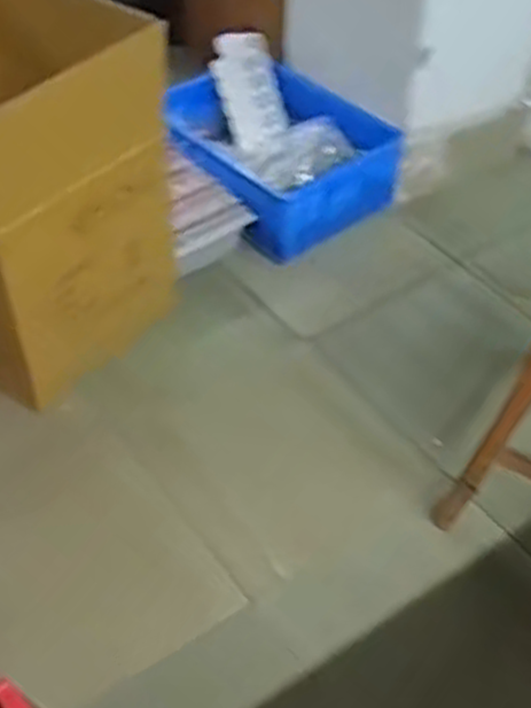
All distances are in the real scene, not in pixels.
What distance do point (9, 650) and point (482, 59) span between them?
1.375m

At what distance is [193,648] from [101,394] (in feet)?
1.528

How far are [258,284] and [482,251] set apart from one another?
1.481ft

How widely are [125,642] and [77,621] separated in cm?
8.6

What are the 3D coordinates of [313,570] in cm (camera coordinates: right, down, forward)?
(7.5, 33.9, 134.1)

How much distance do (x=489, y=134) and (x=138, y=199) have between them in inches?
33.48

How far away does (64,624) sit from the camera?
136.9 cm

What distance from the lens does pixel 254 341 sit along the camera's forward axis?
1.440m

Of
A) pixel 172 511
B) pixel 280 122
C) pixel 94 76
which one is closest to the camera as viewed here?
pixel 94 76

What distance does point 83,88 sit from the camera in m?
1.201

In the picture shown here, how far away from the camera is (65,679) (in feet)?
4.394

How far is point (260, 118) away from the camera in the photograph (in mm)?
1847

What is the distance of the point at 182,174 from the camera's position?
5.756 feet

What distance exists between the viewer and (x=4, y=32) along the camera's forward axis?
61.37 inches

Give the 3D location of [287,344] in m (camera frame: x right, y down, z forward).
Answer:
(0.036, -0.015, 1.447)

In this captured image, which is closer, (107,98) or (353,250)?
(107,98)

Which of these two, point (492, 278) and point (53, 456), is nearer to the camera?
point (53, 456)

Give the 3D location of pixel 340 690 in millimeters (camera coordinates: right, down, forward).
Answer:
(96, 435, 1099)

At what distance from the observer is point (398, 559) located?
4.353ft

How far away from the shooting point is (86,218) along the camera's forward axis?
1.319 m

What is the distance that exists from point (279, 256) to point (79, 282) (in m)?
0.445

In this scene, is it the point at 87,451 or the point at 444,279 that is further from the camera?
the point at 444,279

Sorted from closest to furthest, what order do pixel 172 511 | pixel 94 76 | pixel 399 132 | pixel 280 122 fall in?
1. pixel 94 76
2. pixel 172 511
3. pixel 399 132
4. pixel 280 122
